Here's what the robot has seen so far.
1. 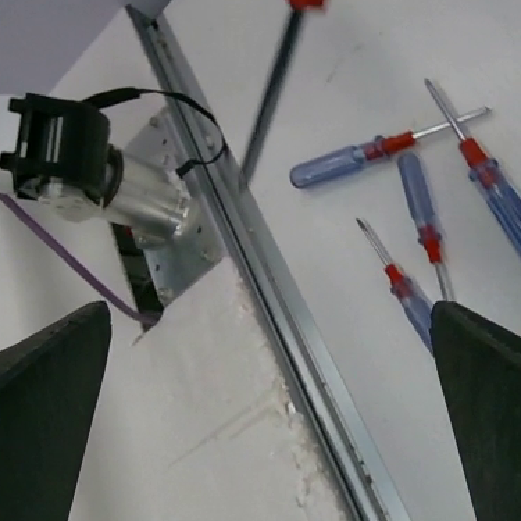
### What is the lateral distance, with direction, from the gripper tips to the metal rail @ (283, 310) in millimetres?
It comes to 9 mm to the right.

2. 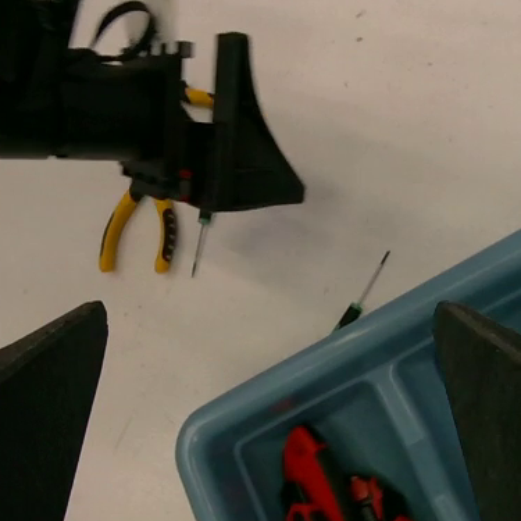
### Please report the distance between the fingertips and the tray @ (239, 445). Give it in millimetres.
I'd put it at 241 mm.

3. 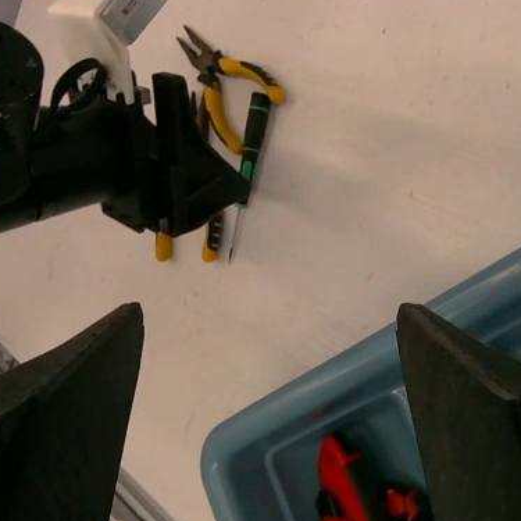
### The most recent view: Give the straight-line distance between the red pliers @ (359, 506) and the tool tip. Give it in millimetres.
About 233 mm from the red pliers @ (359, 506).

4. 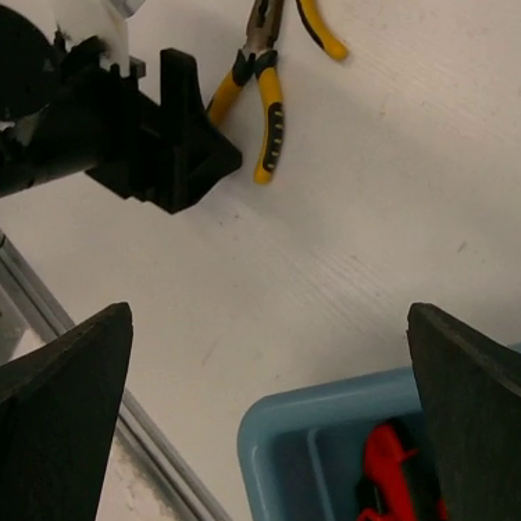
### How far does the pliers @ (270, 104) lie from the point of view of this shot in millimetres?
The pliers @ (270, 104) sits about 388 mm away.

